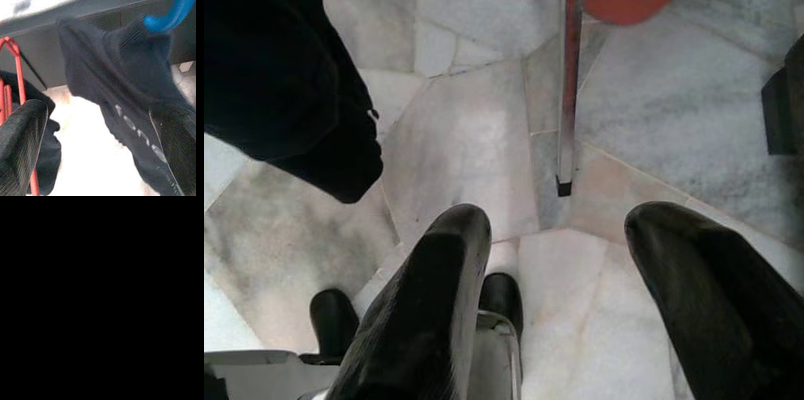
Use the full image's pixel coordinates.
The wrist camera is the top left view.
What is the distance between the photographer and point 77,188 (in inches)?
31.48

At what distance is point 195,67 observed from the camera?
102.2cm

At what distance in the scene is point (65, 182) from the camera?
2.691ft

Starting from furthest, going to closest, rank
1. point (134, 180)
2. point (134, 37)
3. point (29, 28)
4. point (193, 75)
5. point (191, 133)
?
point (193, 75) → point (134, 180) → point (29, 28) → point (134, 37) → point (191, 133)

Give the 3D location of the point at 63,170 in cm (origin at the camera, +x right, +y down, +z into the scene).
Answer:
(-17.8, 37.5, 84.9)

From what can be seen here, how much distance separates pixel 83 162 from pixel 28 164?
84.8 cm

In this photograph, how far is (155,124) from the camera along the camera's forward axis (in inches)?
3.82

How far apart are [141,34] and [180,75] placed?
3.402ft

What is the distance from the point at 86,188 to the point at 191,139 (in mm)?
846

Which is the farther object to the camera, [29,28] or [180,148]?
[29,28]

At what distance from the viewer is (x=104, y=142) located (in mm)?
897

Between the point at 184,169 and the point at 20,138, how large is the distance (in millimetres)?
68

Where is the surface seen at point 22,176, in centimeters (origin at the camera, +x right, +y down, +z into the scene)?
(-2.9, 3.0, 6.3)

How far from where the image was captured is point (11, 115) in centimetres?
7.2

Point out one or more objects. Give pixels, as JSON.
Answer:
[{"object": "garment", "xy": [120, 73]}]

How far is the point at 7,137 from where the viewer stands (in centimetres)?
5.9

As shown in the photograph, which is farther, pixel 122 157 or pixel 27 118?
pixel 122 157

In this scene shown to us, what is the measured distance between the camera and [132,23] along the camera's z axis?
0.296 ft
